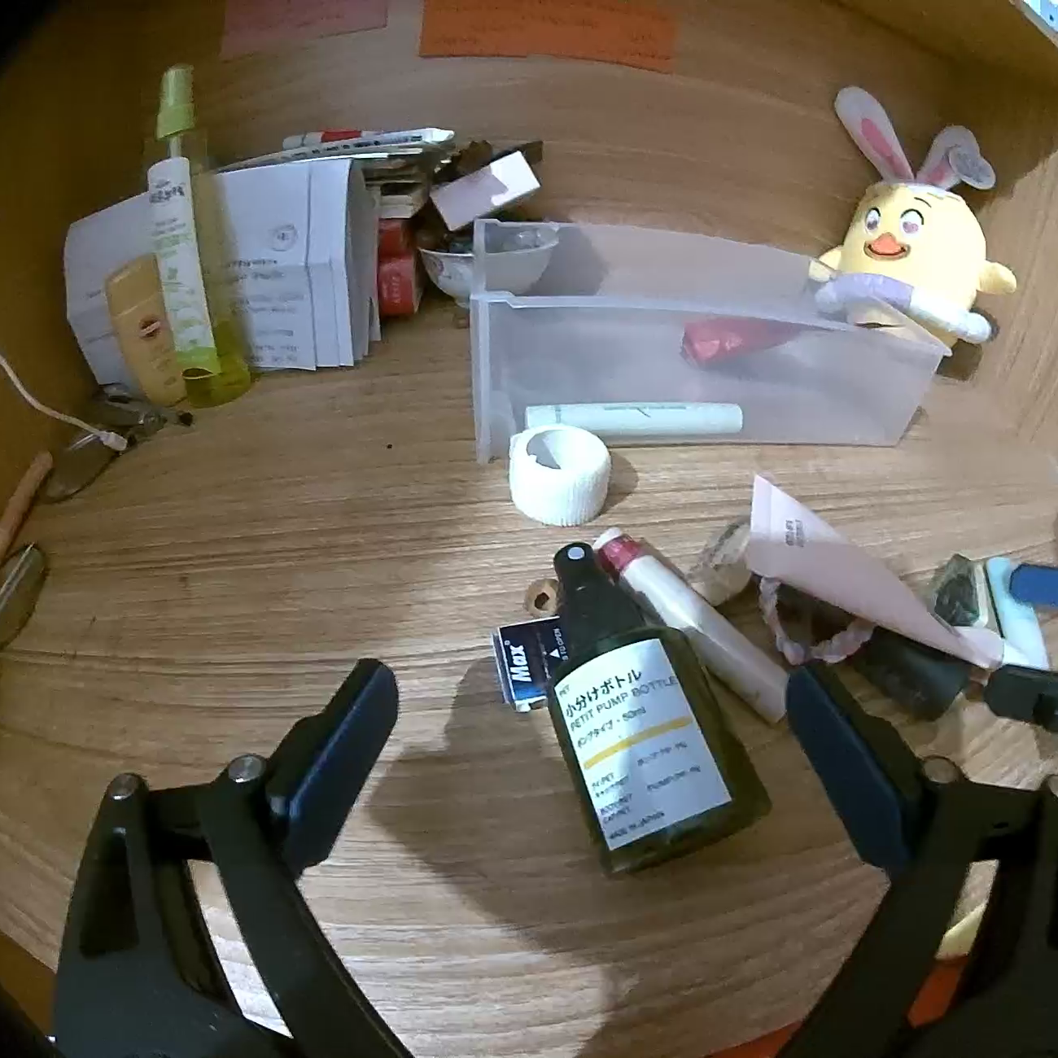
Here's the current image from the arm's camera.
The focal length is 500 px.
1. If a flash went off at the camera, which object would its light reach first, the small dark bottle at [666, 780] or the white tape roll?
the small dark bottle
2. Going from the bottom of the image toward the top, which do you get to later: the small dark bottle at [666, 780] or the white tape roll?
the white tape roll
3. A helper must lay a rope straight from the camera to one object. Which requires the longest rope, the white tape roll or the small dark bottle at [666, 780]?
the white tape roll
